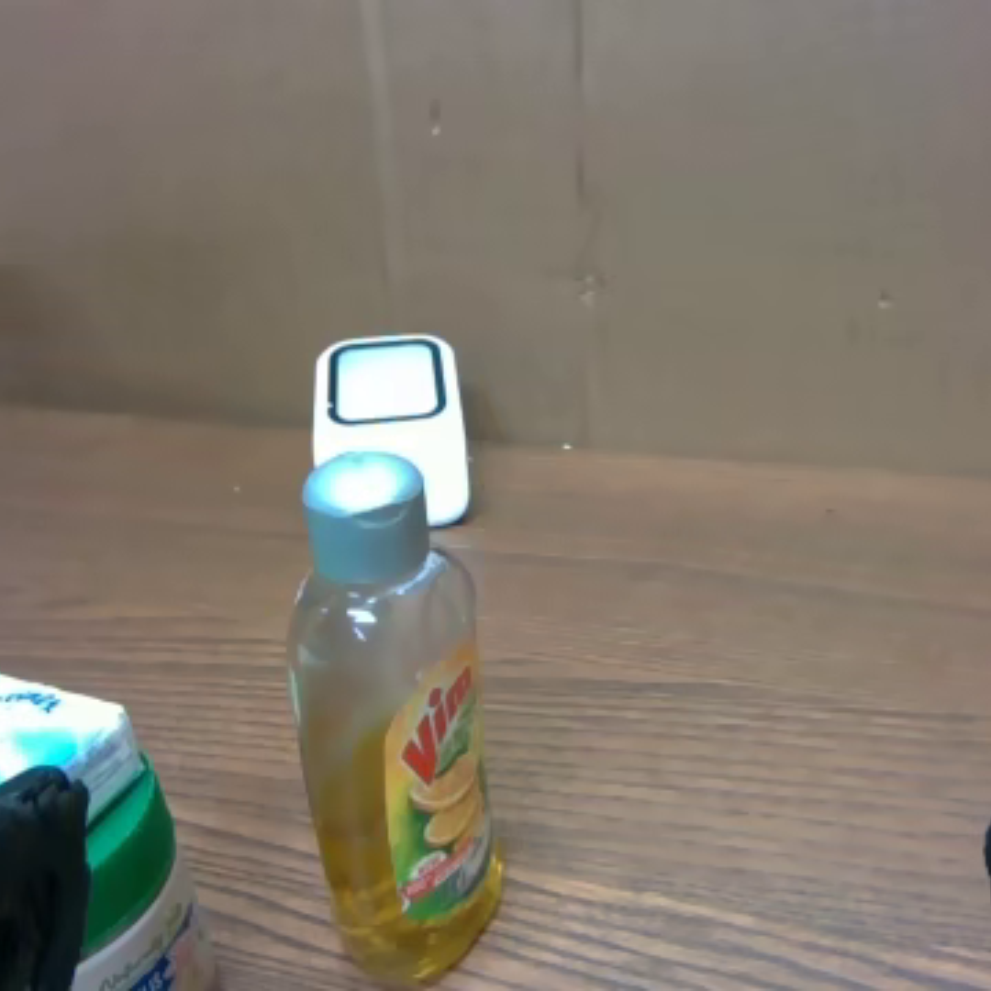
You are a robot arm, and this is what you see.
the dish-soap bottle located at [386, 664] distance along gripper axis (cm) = 12.1
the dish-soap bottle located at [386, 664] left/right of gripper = left
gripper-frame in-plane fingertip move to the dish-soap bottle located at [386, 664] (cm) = left by 4.7; down by 6.7
